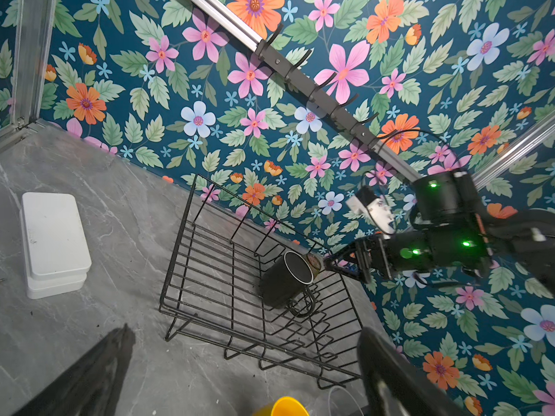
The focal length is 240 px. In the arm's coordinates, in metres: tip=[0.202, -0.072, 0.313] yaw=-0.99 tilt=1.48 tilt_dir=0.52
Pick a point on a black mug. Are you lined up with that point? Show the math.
Black mug: at (287, 278)
Going straight down, the gripper lands: below the image
Offset right in the image ≈ 0.239 m
Offset up in the image ≈ 0.287 m
Image right, in the arm's axes = (cos(yaw), sin(yaw)) = (cos(-0.99), sin(-0.99)) = (0.549, -0.836)
Image up, in the arm's axes = (-sin(yaw), cos(yaw)) = (0.836, 0.549)
Move = offset right × image right + offset up × image up = 0.239 × (0.549, -0.836) + 0.287 × (0.836, 0.549) = (0.371, -0.042) m
New position = tip + move = (0.202, -0.072) + (0.371, -0.042) = (0.573, -0.114) m
Length of the move = √(0.371² + (-0.042)²) = 0.373 m
Lined up (within 0.02 m)? 0.373 ≥ 0.02, so no
